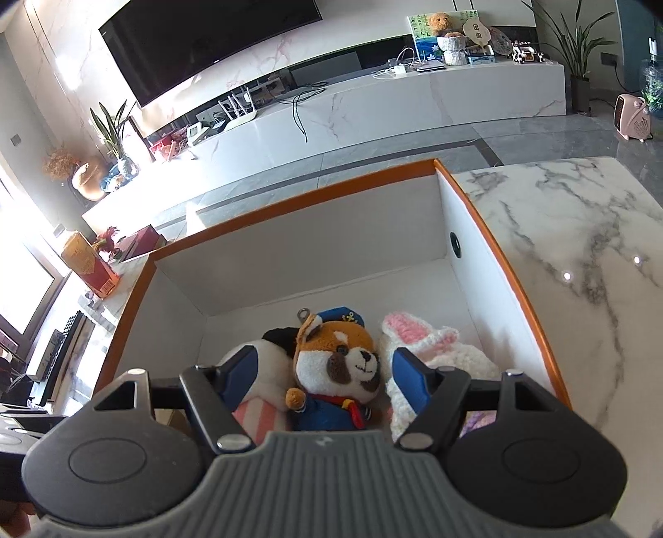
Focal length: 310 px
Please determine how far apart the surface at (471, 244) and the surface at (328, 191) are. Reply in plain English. About 118 mm.
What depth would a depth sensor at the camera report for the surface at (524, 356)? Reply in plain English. Estimated at 132 mm.
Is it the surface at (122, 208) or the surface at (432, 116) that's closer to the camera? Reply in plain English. The surface at (432, 116) is closer.
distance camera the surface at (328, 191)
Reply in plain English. The depth is 243 mm.
